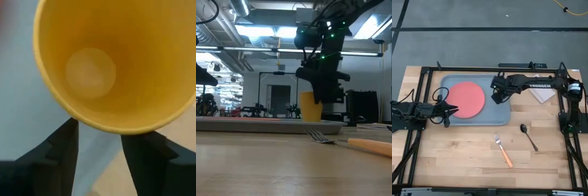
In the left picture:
How far do the fingertips need to slide left or right to match up with the yellow cup seen at column 123, row 60? [inches] 0.8 inches right
Where is the yellow cup seen at column 123, row 60 vertically relative to where my hand is pointing, in the wrist camera image? [inches] 1.4 inches up
Estimate the distance between the camera and the yellow cup seen at column 123, row 60. [inches] 5.2 inches
